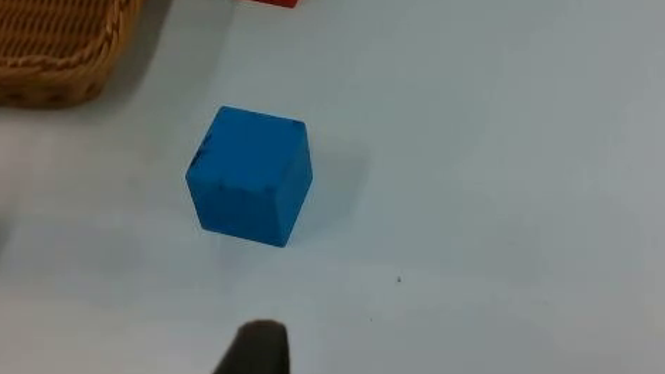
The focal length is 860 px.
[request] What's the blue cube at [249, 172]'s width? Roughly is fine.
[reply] It's about 7 centimetres across.
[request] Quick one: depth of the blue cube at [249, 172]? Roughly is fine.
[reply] Depth: 43 centimetres.
